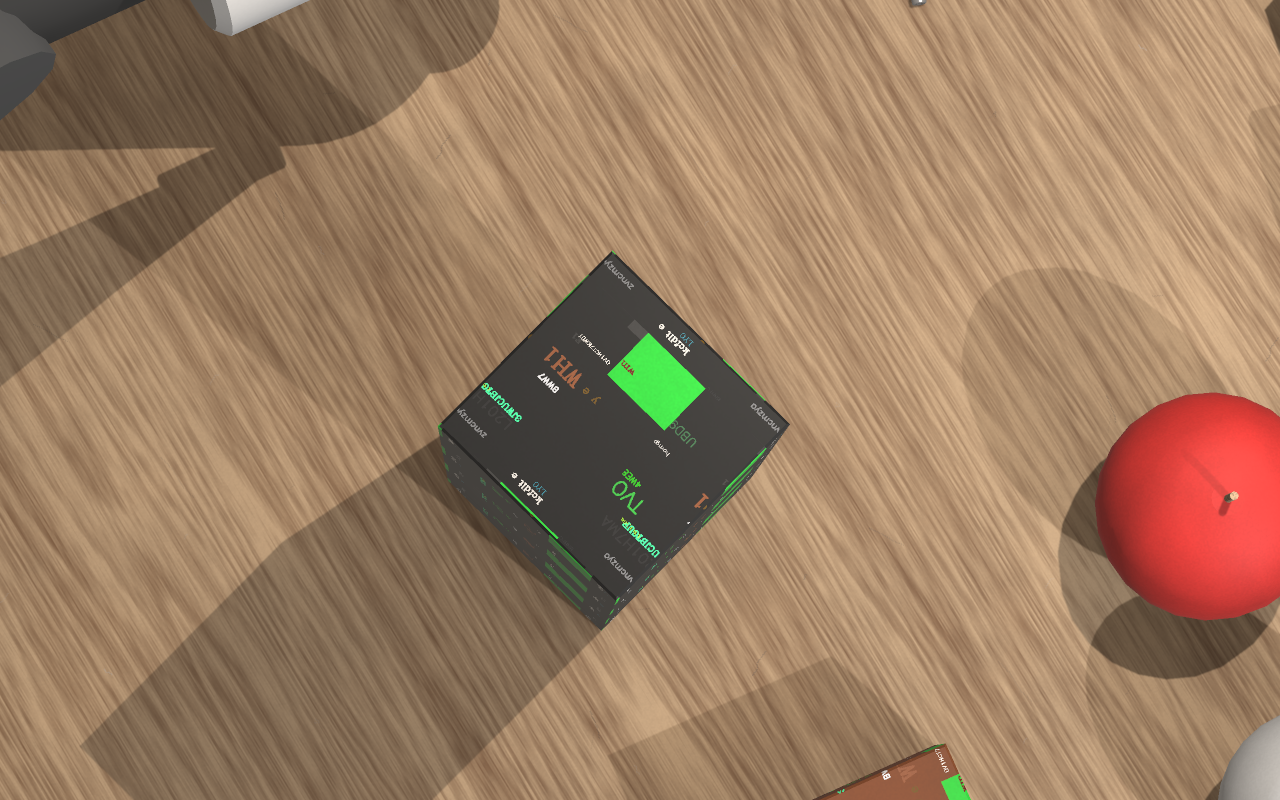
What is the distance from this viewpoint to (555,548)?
1.11 m

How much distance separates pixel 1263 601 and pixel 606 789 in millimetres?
212

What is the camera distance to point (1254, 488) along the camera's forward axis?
1.22 metres

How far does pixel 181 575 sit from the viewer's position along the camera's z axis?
4.158 ft

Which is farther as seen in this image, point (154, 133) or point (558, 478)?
point (154, 133)

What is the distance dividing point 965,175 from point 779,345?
3.19 inches

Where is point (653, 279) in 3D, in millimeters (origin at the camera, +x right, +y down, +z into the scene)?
(4, -38, 1282)

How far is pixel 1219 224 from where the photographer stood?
4.229 feet

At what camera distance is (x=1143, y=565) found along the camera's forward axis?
122.8 centimetres

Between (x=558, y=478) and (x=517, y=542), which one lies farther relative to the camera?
(x=517, y=542)

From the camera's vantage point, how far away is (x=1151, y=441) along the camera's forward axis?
1.23 m

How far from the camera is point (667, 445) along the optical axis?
1.09 m

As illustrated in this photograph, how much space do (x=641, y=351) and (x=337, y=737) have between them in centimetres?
22.7

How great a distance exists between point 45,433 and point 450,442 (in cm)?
21.4

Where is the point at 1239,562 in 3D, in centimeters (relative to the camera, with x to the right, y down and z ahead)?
(18.1, 4.9, 121.8)

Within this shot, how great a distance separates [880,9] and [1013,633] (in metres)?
0.20

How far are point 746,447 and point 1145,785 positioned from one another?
9.63 inches

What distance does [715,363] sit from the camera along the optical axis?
3.596 ft

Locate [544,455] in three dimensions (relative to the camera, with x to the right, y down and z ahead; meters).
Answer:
(-0.026, 0.015, 1.092)

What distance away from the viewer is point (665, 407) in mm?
1094
